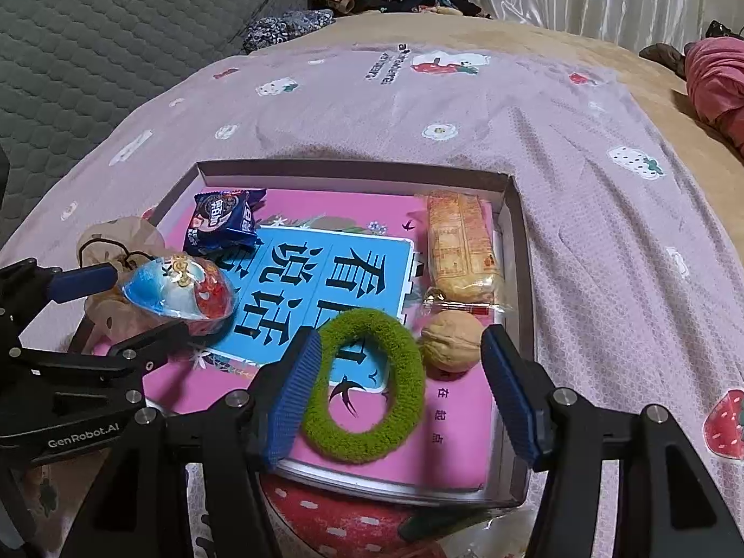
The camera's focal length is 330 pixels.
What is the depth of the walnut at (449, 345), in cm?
17.0
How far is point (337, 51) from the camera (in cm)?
61.4
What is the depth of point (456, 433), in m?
0.149
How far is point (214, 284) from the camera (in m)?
0.171
